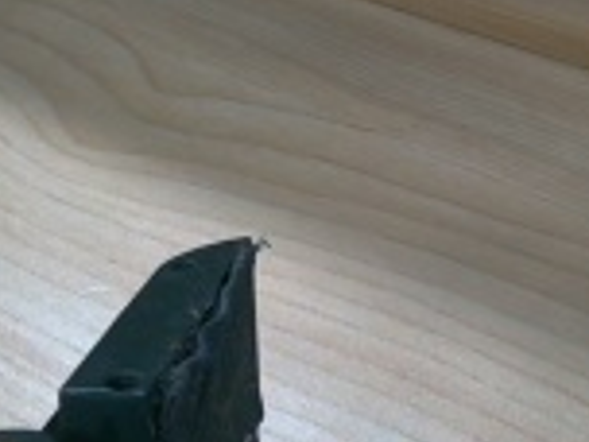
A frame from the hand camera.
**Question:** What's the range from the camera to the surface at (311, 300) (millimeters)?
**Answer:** around 172 millimetres

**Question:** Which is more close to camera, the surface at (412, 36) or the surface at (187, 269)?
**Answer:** the surface at (187, 269)

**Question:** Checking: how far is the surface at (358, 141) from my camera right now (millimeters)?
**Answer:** around 202 millimetres

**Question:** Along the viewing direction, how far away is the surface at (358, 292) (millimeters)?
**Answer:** around 172 millimetres

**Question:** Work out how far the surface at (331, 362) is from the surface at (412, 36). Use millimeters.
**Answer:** around 103 millimetres

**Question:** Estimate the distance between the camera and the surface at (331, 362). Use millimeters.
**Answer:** around 161 millimetres

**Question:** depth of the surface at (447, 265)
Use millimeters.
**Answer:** around 173 millimetres

